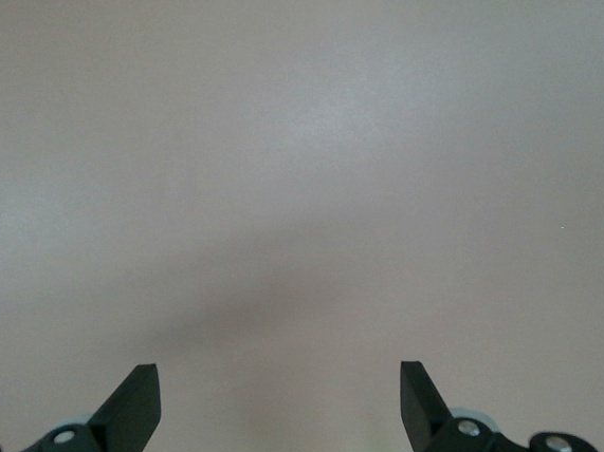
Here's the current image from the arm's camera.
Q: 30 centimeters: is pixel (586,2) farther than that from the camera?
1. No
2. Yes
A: 2
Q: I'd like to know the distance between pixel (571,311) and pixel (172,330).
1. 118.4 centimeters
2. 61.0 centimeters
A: 2
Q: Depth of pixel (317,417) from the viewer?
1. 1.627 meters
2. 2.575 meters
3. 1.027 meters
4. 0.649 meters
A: 4
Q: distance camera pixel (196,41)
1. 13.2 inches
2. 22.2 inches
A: 2
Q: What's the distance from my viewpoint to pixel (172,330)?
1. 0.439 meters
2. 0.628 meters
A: 2
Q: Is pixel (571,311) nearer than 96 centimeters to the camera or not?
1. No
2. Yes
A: 2
